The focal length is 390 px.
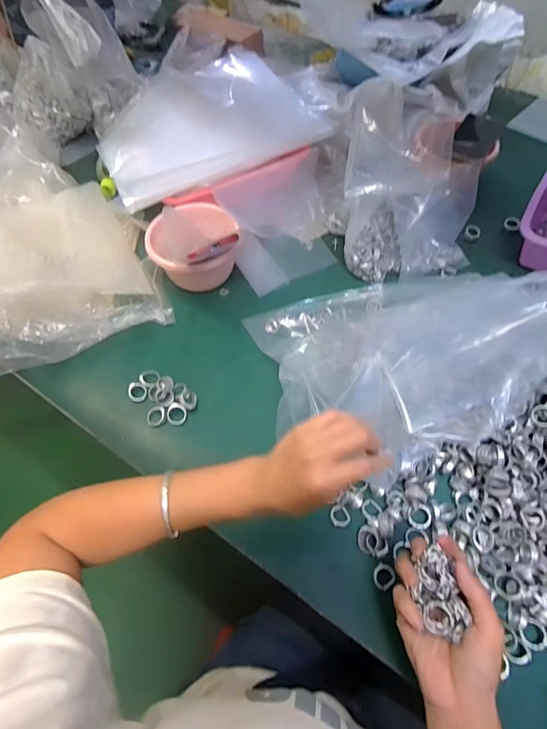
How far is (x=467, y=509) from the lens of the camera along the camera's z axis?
0.457m

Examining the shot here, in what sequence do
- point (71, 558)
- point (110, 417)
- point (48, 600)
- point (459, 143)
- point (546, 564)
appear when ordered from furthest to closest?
point (459, 143) > point (110, 417) > point (546, 564) > point (71, 558) > point (48, 600)

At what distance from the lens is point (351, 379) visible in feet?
1.228

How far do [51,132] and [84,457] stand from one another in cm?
90.4

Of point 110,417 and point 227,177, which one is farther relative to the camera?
point 227,177

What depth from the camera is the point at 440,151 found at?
571 mm

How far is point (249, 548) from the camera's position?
1.488ft

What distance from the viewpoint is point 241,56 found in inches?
32.85

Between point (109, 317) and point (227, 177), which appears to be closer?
point (109, 317)

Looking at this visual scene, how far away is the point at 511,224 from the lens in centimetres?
71.4

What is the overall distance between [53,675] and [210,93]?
87.3cm

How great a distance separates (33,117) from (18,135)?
161 millimetres

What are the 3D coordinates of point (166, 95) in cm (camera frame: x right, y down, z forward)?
(-20.2, -50.6, 73.3)

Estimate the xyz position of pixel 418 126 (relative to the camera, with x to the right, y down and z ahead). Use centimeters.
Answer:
(28.8, -47.2, 77.0)

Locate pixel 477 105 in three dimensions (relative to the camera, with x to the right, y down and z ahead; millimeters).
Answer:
(443, -564, 848)

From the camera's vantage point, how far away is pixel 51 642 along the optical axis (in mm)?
239

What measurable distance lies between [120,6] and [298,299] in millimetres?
1143

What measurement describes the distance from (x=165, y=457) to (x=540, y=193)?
74.2 cm

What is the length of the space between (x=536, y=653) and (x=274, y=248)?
25.59 inches

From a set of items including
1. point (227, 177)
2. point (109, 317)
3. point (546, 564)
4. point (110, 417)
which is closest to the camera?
point (546, 564)

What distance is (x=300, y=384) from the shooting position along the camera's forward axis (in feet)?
1.357

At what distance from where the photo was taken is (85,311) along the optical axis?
0.621 meters

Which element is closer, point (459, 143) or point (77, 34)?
point (77, 34)
